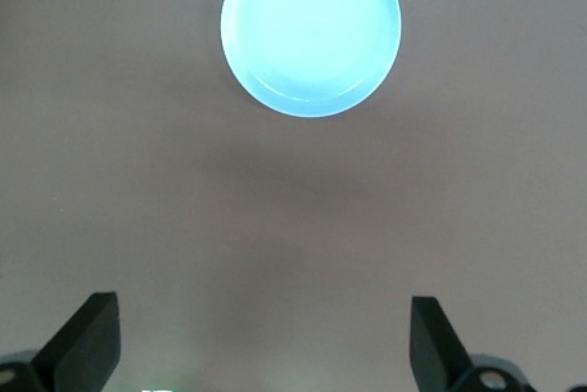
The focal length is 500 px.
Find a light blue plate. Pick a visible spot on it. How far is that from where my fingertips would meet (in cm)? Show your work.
Where the fingertips would meet: pixel (269, 309), depth ≈ 16.4 cm
Light blue plate: pixel (312, 22), depth ≈ 52.5 cm
Ahead = object depth - fingertip depth = 52.5 - 16.4 = 36.1 cm
Right of the fingertips ≈ 2.1 cm
Down from the fingertips ≈ -17.1 cm
Straight-line distance = √(ahead² + right² + down²) = √(36.1² + 2.1² + (-17.1)²) = 40.0 cm
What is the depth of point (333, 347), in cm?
64.0
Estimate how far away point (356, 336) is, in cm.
63.6
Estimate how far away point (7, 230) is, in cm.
58.8
